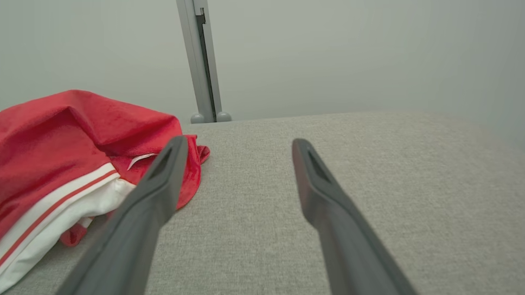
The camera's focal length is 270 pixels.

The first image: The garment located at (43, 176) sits 18.4 cm from the camera.
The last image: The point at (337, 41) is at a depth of 59.8 cm.
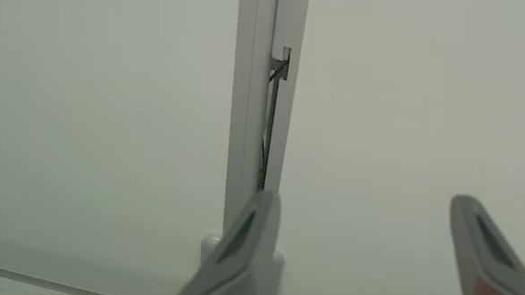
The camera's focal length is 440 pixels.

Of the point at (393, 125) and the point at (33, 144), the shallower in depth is the point at (393, 125).
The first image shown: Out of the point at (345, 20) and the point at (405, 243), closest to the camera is the point at (405, 243).
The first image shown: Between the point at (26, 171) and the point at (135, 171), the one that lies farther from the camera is the point at (135, 171).
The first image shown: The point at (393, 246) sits 20.9 cm from the camera.
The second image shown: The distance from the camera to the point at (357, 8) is 42.1 cm.
